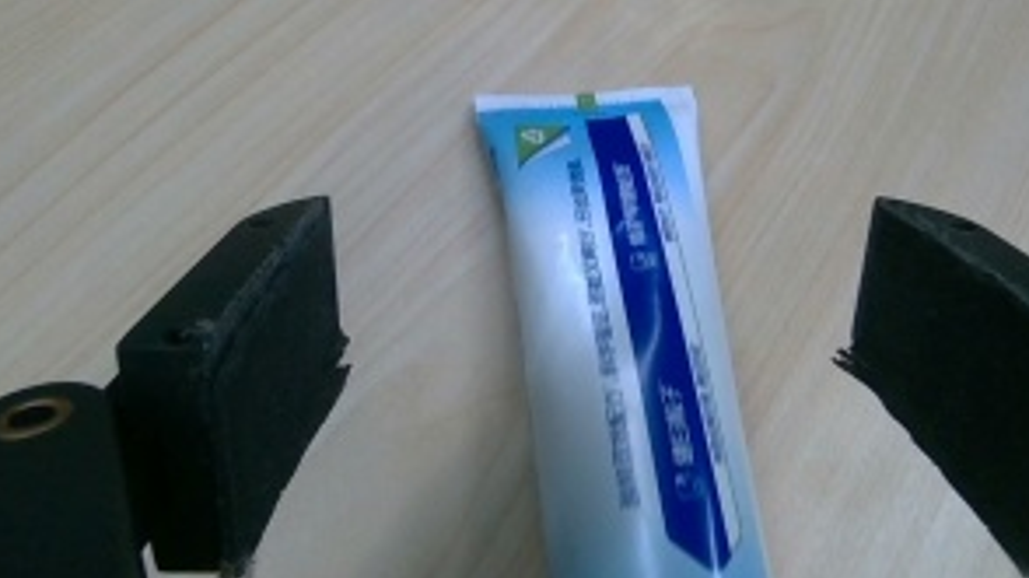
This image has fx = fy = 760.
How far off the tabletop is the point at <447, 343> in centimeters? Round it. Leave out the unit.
0
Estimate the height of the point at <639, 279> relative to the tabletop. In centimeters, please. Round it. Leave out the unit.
2
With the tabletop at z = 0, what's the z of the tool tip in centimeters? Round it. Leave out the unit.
7
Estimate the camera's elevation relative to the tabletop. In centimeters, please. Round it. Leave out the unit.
17
